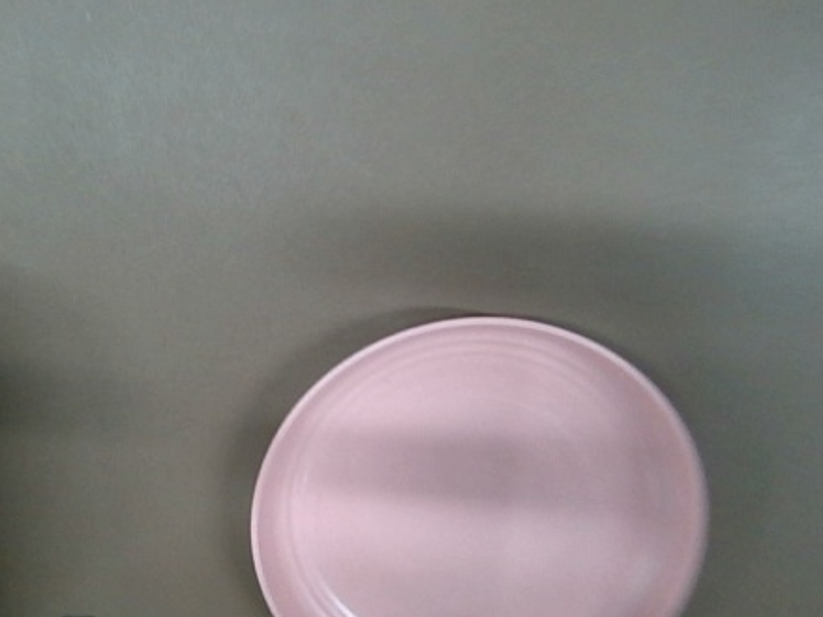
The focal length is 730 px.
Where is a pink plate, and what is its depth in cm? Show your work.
Location: (484, 479)
Edge pixels: (269, 601), (689, 436)
Size in the image = √((689 − 269)² + (601 − 436)²) = 451 px
Actual size ≈ 20.6 cm
Depth = focal length × actual size / size in the image = 730 × 20.6 / 451 = 33.3 cm
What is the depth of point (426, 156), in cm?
29.8
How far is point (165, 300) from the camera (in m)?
0.32
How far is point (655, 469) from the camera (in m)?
0.34
